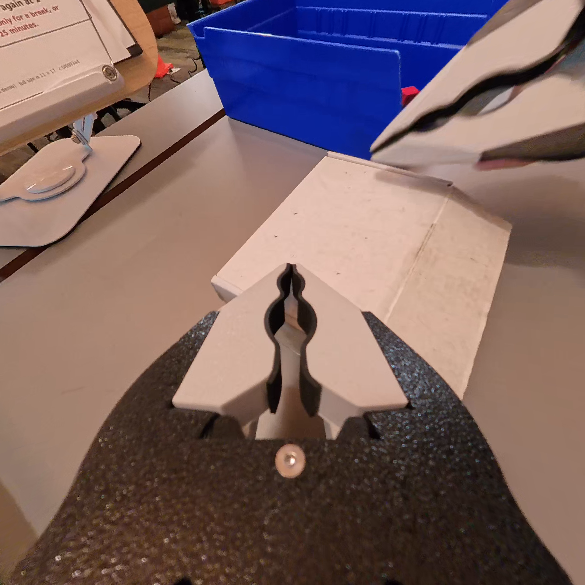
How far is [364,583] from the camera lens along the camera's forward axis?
0.120 feet

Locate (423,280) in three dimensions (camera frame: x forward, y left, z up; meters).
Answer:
(0.145, -0.078, 0.007)

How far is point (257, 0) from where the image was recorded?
341 millimetres

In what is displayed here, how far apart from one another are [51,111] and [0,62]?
4.0cm

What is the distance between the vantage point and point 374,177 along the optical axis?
0.191 metres

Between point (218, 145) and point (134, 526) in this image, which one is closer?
point (134, 526)

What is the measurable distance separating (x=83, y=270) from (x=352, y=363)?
288 millimetres

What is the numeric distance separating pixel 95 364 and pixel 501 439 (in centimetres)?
28.0

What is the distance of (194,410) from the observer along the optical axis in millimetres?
63

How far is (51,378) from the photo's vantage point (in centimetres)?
19.0

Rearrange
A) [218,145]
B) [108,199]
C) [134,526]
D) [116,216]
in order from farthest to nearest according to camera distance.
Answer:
[218,145] > [108,199] > [116,216] > [134,526]

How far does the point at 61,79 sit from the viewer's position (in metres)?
0.221

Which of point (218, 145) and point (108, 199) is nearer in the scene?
point (108, 199)

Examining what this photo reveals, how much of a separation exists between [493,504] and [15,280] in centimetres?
38.2

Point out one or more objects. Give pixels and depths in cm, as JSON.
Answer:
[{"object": "worktop", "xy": [126, 285], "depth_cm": 23.1}, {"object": "box", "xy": [364, 237], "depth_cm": 16.1}, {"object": "stand", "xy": [47, 177], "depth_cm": 32.8}, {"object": "bin", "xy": [300, 79], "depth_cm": 25.9}]

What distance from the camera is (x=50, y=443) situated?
165 mm

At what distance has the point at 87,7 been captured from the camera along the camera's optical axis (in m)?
0.224

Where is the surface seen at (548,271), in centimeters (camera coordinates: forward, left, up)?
(19.3, -20.1, 1.7)
